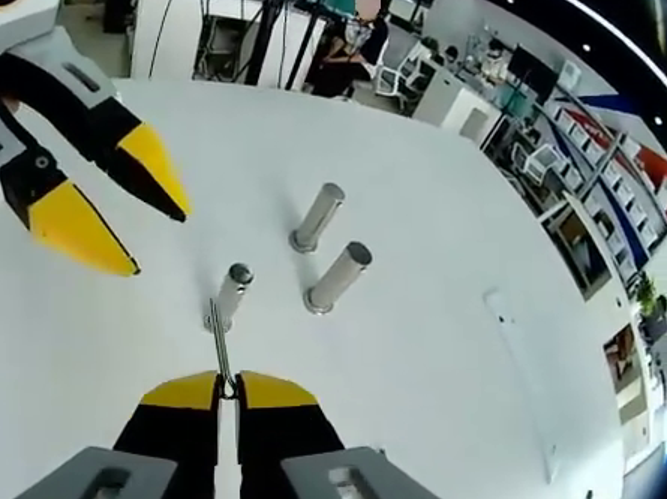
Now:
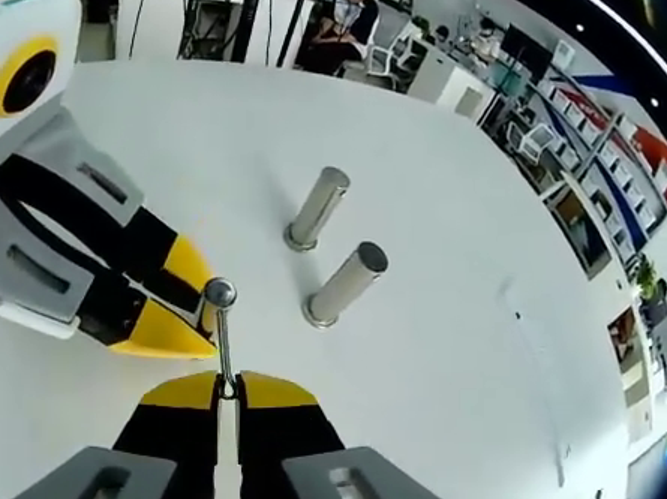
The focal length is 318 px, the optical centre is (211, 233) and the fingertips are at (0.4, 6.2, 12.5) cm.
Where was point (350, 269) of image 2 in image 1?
[341, 264]
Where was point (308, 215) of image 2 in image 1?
[310, 222]
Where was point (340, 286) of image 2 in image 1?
[334, 279]
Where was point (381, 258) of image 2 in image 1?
[366, 253]
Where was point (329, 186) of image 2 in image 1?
[328, 199]
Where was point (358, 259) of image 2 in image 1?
[348, 255]
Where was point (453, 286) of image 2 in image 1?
[439, 288]
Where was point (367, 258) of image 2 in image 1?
[355, 253]
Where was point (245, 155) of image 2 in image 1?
[256, 170]
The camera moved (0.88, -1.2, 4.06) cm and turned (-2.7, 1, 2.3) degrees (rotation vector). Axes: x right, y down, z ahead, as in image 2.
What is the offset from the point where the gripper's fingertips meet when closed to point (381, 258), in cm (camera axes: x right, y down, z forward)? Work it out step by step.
In image 1: (366, 253)
Lens distortion: large, but it has little effect on this depth
Corrected for the turn = (366, 253) rotated by (2.7, -1, -2.3) degrees = (359, 232)
Parallax in y = 232 - 258 = -26 px
Pixels from centre = 232 - 233 = -1 px
Depth = (focal length * move down - pixels from centre * move ahead) / parallax = (318 * (-1.2) - (-1) * 4.06) / (-26) = (-381.6 - (-4.06)) / (-26) = -377.54 / (-26) = 14.5 cm
Right of the camera ≈ 8.6 cm
Down from the camera ≈ 1.3 cm
Offset = (right, down, depth) - fingertips = (8.6, 1.3, 14.5) - (0.4, 6.2, 12.5) = (8.2, -4.9, 2.0) cm
If I closed now, would that point be between the fingertips? no
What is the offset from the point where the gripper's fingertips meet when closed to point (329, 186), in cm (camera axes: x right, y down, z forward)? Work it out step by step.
In image 1: (328, 199)
Lens distortion: too large to triangulate
Estimated depth ≈ 18.2 cm
Right of the camera ≈ 7.1 cm
Down from the camera ≈ -2.8 cm
Offset = (right, down, depth) - fingertips = (7.1, -2.8, 18.2) - (0.4, 6.2, 12.5) = (6.7, -9.0, 5.7) cm
If I closed now, would that point be between the fingertips? no
